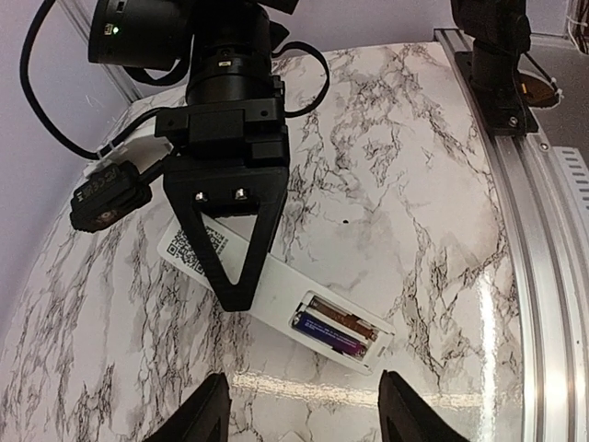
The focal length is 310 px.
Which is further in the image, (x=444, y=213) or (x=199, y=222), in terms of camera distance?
(x=444, y=213)

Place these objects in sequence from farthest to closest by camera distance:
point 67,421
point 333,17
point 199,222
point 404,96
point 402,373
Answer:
1. point 333,17
2. point 404,96
3. point 67,421
4. point 402,373
5. point 199,222

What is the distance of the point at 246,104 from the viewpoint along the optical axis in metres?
0.137

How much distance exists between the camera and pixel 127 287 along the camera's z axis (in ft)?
1.070

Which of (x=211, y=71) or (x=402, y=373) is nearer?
(x=211, y=71)

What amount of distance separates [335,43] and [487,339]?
53.7 centimetres

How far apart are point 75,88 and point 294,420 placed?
75.6cm

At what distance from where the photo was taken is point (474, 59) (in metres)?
0.312

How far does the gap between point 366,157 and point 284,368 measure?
0.230 metres

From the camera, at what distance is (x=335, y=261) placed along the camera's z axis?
0.273m

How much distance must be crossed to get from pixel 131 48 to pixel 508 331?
325 mm

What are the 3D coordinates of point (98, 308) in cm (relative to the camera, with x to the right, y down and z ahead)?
(-25.1, 10.0, 32.3)

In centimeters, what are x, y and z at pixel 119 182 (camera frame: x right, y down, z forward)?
(-10.6, -2.6, 16.0)

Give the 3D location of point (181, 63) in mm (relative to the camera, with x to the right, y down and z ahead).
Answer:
(-78, -107, 175)

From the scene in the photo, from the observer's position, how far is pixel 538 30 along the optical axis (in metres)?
0.386

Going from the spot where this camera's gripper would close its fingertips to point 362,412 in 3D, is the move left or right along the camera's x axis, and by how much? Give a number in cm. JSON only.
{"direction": "right", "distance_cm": 4.4}

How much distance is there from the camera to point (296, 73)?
1.581ft

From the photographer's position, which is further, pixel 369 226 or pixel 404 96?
pixel 404 96

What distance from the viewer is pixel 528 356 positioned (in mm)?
178

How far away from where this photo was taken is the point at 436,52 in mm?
423

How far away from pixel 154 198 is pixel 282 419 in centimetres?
33.0

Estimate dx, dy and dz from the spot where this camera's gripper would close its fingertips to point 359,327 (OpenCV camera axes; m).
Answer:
(0.033, 0.005, 0.079)

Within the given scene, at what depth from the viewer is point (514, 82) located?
11.60 inches

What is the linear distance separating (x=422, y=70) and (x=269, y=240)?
394 mm

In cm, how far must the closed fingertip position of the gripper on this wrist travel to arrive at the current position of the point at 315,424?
14.3

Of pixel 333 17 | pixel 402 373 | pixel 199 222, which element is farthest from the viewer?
pixel 333 17

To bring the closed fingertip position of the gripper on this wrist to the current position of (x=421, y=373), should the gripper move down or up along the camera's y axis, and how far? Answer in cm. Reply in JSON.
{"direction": "down", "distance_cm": 5.4}
